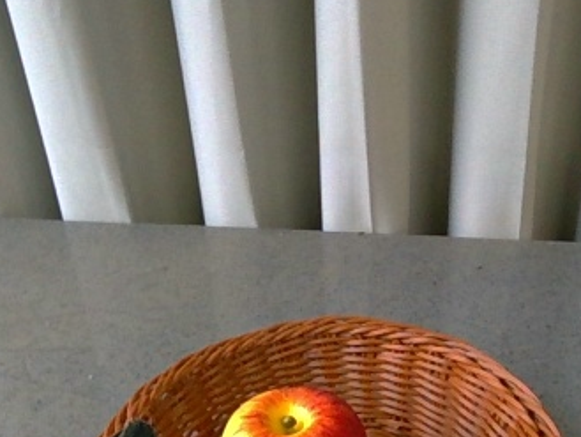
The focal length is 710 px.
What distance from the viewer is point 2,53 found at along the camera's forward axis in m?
0.720

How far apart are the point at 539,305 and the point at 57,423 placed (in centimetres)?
37.7

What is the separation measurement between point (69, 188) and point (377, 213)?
312mm

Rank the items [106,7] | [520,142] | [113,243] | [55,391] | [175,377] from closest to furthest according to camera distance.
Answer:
[175,377] < [55,391] < [520,142] < [106,7] < [113,243]

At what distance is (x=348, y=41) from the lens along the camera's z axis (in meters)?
0.596

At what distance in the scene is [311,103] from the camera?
688mm

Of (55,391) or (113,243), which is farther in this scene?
(113,243)

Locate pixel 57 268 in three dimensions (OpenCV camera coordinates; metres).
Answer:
(-0.215, 0.048, 0.682)

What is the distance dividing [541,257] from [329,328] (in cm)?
29.6

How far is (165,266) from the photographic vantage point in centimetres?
66.8

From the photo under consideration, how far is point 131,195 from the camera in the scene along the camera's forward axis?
748 mm

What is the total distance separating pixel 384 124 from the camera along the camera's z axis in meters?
0.634

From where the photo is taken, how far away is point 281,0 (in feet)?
2.092

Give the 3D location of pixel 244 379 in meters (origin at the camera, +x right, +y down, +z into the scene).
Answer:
(-0.027, 0.097, 0.425)

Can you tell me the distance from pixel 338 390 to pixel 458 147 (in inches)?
12.02

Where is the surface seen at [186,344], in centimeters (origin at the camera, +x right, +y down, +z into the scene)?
(-8.0, 9.8, 55.1)

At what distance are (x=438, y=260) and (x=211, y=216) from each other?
0.238 m

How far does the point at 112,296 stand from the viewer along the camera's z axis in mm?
627

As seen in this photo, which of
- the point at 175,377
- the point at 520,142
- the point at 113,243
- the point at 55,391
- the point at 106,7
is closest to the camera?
the point at 175,377

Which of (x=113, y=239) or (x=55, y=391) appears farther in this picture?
(x=113, y=239)

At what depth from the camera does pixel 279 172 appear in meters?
0.712

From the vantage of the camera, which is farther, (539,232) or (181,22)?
(539,232)

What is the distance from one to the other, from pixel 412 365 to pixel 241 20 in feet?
1.152
